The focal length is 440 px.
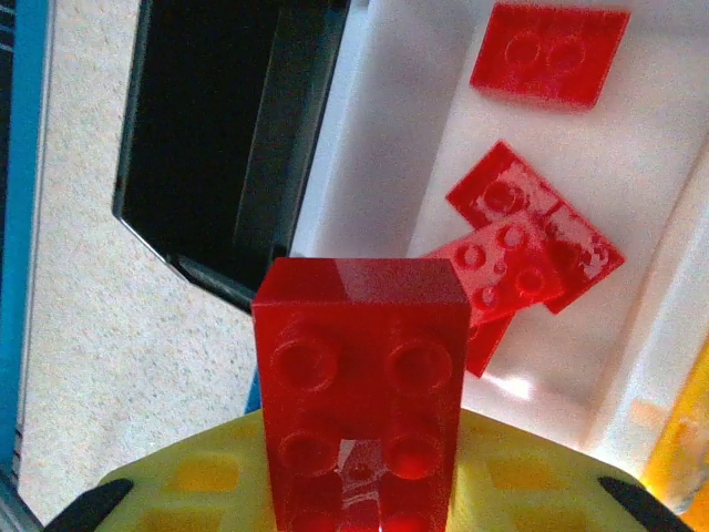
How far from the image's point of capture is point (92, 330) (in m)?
0.391

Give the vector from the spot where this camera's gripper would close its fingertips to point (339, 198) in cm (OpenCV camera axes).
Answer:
(-0.7, -6.0, 6.2)

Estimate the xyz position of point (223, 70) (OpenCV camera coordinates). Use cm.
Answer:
(-7.2, -10.8, 23.2)

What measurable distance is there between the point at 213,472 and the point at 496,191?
14.5 cm

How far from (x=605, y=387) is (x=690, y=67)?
4.64 inches

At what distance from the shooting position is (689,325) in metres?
0.097

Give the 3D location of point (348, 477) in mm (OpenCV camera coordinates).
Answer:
(-1, 34, 71)

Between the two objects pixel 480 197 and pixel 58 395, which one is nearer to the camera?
pixel 480 197

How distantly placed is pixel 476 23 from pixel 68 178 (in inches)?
15.13

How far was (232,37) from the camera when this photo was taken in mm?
228

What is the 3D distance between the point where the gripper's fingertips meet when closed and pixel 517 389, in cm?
12.2

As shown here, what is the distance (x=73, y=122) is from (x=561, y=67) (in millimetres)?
408

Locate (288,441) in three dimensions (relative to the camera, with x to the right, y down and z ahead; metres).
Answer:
(-0.010, 0.026, 0.067)

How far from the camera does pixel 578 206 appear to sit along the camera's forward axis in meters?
0.175

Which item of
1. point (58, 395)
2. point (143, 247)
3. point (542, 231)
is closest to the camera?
point (542, 231)

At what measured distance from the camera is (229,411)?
0.977 ft

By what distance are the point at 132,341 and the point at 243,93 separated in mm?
229

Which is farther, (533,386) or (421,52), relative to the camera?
(533,386)

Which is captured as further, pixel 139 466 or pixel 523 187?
pixel 523 187

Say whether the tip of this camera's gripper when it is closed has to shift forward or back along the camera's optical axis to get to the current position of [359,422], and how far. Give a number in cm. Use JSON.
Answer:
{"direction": "back", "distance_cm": 2.6}

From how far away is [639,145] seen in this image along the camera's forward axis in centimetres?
16.2

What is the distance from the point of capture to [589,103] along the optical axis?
15.2 centimetres

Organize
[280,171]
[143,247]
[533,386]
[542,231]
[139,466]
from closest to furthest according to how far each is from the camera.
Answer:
[139,466] → [542,231] → [533,386] → [280,171] → [143,247]

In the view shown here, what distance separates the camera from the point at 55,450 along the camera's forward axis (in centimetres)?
44.3

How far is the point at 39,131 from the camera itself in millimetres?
479

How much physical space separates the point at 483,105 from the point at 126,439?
380 mm

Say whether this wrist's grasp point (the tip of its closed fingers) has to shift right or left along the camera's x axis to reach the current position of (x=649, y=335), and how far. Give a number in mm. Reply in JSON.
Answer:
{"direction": "right", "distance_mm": 70}
